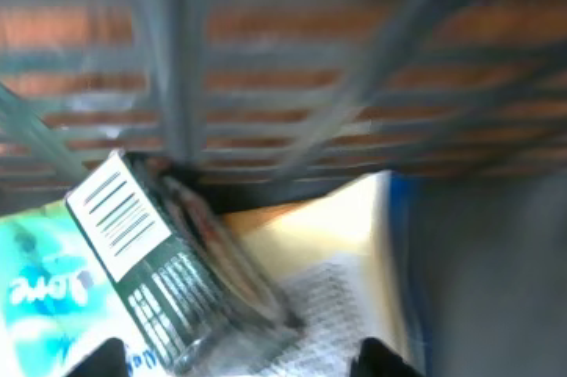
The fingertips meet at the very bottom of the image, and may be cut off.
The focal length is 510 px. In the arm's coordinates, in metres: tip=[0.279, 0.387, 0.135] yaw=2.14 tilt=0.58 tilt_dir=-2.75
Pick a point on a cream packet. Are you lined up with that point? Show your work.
Cream packet: pixel (345, 282)
Where the gripper would land: (219, 343)
Offset right in the image ≈ 0.043 m
Offset up in the image ≈ 0.012 m
Image right, in the arm's axes = (cos(yaw), sin(yaw)) = (cos(2.14), sin(2.14)) = (-0.539, 0.842)
Image up, in the arm's axes = (-sin(yaw), cos(yaw)) = (-0.842, -0.539)
Move = offset right × image right + offset up × image up = 0.043 × (-0.539, 0.842) + 0.012 × (-0.842, -0.539) = (-0.033, 0.030) m
Target = tip + move = (0.279, 0.387) + (-0.033, 0.030) = (0.246, 0.417) m
Length of the move = √((-0.033)² + 0.030²) = 0.045 m
Lined up (within 0.02 m)? 0.045 ≥ 0.02, so no
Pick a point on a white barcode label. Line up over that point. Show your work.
White barcode label: pixel (122, 221)
Where the gripper would land: (219, 343)
Offset right in the image ≈ -0.025 m
Offset up in the image ≈ 0.029 m
Image right, in the arm's axes = (cos(yaw), sin(yaw)) = (cos(2.14), sin(2.14)) = (-0.539, 0.842)
Image up, in the arm's axes = (-sin(yaw), cos(yaw)) = (-0.842, -0.539)
Move = offset right × image right + offset up × image up = -0.025 × (-0.539, 0.842) + 0.029 × (-0.842, -0.539) = (-0.011, -0.037) m
Target = tip + move = (0.279, 0.387) + (-0.011, -0.037) = (0.268, 0.350) m
Length of the move = √((-0.011)² + (-0.037)²) = 0.039 m
Lined up before the move (within 0.02 m)? 0.039 ≥ 0.02, so no
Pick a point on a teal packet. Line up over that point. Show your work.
Teal packet: pixel (39, 293)
Where the gripper would land: (219, 343)
Offset right in the image ≈ -0.051 m
Offset up in the image ≈ 0.009 m
Image right, in the arm's axes = (cos(yaw), sin(yaw)) = (cos(2.14), sin(2.14)) = (-0.539, 0.842)
Image up, in the arm's axes = (-sin(yaw), cos(yaw)) = (-0.842, -0.539)
Move = offset right × image right + offset up × image up = -0.051 × (-0.539, 0.842) + 0.009 × (-0.842, -0.539) = (0.020, -0.048) m
Target = tip + move = (0.279, 0.387) + (0.020, -0.048) = (0.299, 0.339) m
Length of the move = √(0.020² + (-0.048)²) = 0.052 m
Lined up before the move (within 0.02 m)? 0.052 ≥ 0.02, so no
